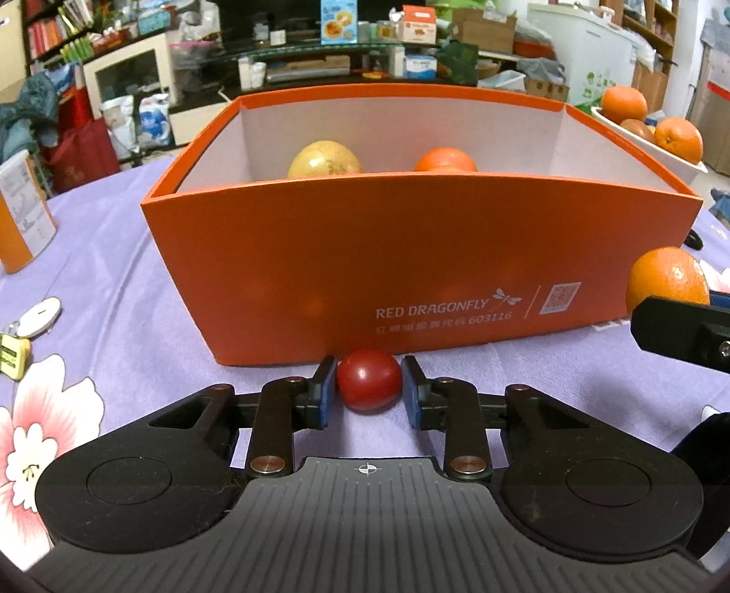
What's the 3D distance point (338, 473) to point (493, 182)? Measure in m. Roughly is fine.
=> around 0.10 meters
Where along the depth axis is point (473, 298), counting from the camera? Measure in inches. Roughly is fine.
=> around 6 inches
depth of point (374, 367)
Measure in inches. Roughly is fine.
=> around 5 inches
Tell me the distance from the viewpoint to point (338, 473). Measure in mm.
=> around 60 millimeters
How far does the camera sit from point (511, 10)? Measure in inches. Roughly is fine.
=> around 56 inches
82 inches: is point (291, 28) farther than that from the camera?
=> no
